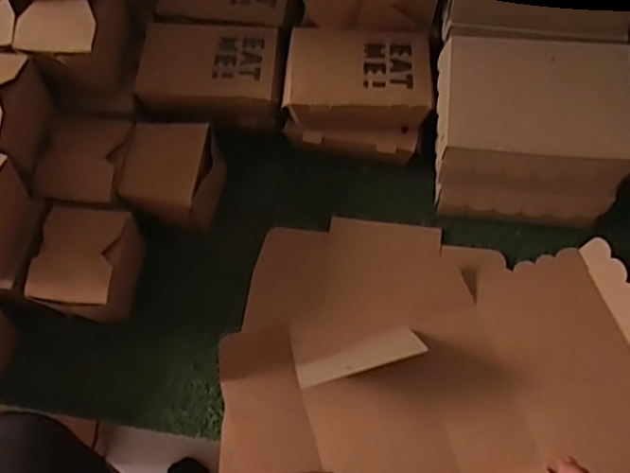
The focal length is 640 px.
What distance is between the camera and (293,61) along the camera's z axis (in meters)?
0.665

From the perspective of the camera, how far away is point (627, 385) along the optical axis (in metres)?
0.603

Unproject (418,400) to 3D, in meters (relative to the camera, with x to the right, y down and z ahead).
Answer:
(0.099, 0.157, 0.612)

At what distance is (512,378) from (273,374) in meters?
0.233

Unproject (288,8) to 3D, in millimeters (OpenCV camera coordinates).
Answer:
(-29, -250, 703)

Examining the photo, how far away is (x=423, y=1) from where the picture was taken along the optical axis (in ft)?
2.206

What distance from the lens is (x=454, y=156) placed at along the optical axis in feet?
1.877

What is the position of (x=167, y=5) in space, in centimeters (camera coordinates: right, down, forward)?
(-16.6, -26.1, 72.2)

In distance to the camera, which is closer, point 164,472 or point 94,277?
point 94,277

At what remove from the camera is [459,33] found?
1.999ft

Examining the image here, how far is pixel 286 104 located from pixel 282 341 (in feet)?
0.791

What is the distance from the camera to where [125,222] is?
0.625 meters

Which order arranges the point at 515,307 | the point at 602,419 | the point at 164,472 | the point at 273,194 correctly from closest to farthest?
the point at 602,419 → the point at 515,307 → the point at 273,194 → the point at 164,472

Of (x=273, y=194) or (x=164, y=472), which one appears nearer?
(x=273, y=194)

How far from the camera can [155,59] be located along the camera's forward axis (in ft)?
2.209

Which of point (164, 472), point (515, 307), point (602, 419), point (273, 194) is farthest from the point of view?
point (164, 472)

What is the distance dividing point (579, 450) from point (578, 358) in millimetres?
87

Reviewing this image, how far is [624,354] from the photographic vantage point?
0.614 m

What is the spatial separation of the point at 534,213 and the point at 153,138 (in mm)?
401

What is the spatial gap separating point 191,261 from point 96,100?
19.0cm

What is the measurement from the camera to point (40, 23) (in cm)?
61.6

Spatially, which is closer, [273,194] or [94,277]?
[94,277]

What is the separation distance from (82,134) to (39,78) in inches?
2.63
